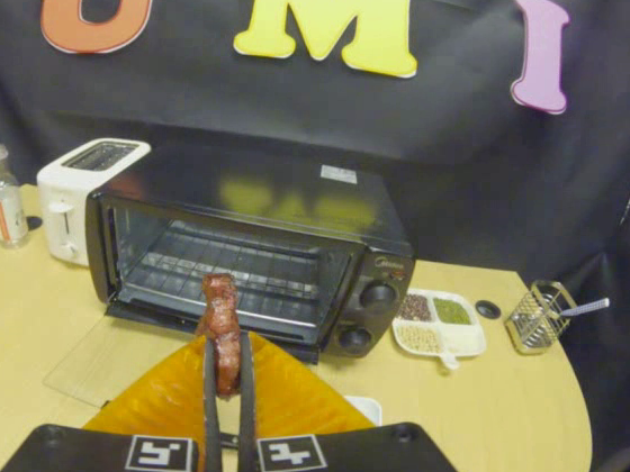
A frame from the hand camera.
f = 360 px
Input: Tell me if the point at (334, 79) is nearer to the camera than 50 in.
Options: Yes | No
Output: Yes
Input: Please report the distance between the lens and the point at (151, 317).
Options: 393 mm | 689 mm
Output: 393 mm
